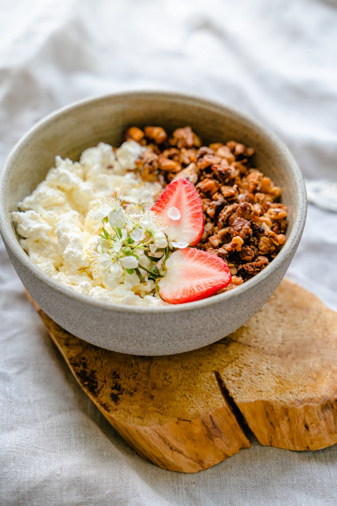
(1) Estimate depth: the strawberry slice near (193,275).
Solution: 34 centimeters
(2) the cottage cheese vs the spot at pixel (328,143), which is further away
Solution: the spot at pixel (328,143)
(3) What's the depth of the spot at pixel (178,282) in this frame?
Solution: 34 centimeters
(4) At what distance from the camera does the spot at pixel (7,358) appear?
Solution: 38 centimeters
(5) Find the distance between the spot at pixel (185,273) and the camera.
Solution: 34 centimeters
